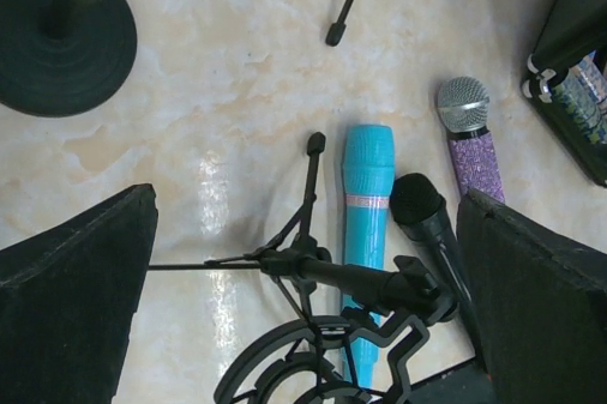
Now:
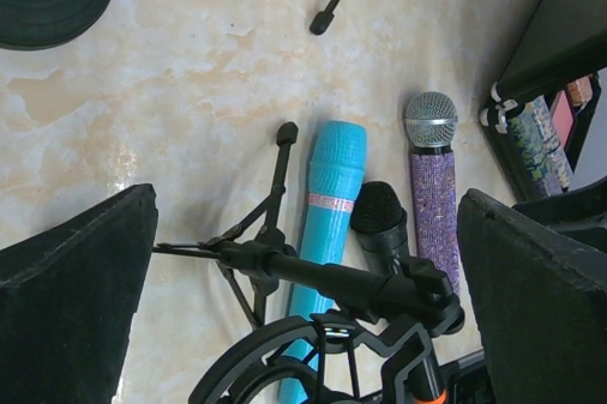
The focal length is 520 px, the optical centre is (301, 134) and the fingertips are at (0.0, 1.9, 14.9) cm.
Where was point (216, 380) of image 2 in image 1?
[232, 376]
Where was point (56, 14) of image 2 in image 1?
[91, 82]
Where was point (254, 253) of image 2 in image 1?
[288, 260]
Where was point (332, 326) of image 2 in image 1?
[328, 326]
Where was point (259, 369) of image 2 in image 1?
[279, 365]
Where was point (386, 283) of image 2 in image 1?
[390, 280]
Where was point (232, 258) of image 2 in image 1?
[269, 266]
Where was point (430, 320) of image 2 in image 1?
[424, 311]
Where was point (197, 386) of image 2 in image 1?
[220, 382]
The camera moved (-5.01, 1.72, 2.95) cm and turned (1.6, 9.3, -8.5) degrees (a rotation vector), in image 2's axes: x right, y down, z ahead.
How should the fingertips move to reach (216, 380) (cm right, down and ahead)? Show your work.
Match in image 1: (232, 376)
Lens distortion: small
Corrected for the turn = (232, 376) rotated by (-1.6, -9.3, 8.5) degrees = (103, 384)
Shift in x = 103 - 216 = -113 px
Pixels from centre = 103 - 301 = -198 px
Depth = (focal length × move right - pixels from centre × move ahead) / shift = (520 × (-5.01) - (-198) × 2.95) / (-113) = (-2605.2 - (-584.1)) / (-113) = -2021.1 / (-113) = 17.9 cm
Right of the camera = (x - centre x) × depth / focal length = (216 - 301) × 17.9 / 520 = -2.9 cm
Down from the camera = (y - centre y) × depth / focal length = (380 - 134) × 17.9 / 520 = 8.5 cm
Offset = (right, down, depth) - fingertips = (-2.9, 8.5, 17.9) - (0.0, 1.9, 14.9) = (-2.9, 6.6, 3.0) cm
Between the fingers? no
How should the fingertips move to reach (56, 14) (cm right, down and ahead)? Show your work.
Match in image 1: (91, 82)
Lens distortion: small
Corrected for the turn = (91, 82) rotated by (-1.6, -9.3, 8.5) degrees = (-4, 53)
Shift in x = -4 - 56 = -60 px
Pixels from centre = -4 - 301 = -305 px
Depth = (focal length × move right - pixels from centre × move ahead) / shift = (520 × (-5.01) - (-305) × 2.95) / (-60) = (-2605.2 - (-899.75)) / (-60) = -1705.45 / (-60) = 28.4 cm
Right of the camera = (x - centre x) × depth / focal length = (56 - 301) × 28.4 / 520 = -13.4 cm
Down from the camera = (y - centre y) × depth / focal length = (14 - 134) × 28.4 / 520 = -6.6 cm
Offset = (right, down, depth) - fingertips = (-13.4, -6.6, 28.4) - (0.0, 1.9, 14.9) = (-13.4, -8.5, 13.5) cm
Between the fingers? no
